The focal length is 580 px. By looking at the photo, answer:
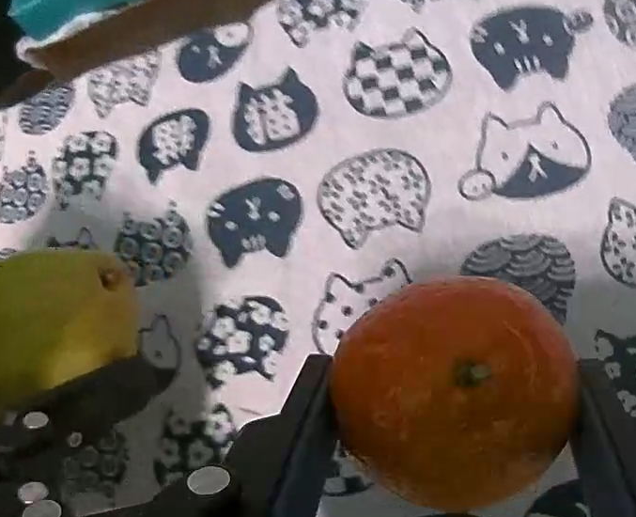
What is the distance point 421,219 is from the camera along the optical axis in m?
0.207

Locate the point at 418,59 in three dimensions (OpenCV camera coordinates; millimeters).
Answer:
(37, -76, 211)

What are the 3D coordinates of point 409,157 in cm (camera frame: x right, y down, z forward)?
(3.4, -3.8, 21.4)

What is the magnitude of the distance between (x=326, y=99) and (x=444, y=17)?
0.057 metres

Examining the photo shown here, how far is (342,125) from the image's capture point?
0.729 ft

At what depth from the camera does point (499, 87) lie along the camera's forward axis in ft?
0.668

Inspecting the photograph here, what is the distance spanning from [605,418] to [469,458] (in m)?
0.024

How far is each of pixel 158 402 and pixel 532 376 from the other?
0.166 m

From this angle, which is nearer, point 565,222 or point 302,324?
point 565,222

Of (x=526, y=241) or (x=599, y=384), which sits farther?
(x=526, y=241)

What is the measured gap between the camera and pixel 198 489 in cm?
7.9

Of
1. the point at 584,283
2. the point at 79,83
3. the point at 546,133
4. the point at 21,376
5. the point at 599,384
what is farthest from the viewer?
the point at 79,83

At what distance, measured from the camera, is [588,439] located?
3.49 inches

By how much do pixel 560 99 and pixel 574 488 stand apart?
5.48 inches

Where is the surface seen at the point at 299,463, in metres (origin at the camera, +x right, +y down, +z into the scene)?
(-0.004, 0.032, 0.088)

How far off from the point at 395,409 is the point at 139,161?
19.8cm

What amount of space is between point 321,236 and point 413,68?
73mm

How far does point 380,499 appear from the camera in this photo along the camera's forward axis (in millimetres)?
177

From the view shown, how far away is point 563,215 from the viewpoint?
0.620 ft

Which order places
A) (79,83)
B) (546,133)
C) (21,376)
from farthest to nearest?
(79,83)
(546,133)
(21,376)

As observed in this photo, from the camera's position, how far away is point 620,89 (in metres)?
0.190

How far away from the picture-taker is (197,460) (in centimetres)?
20.4
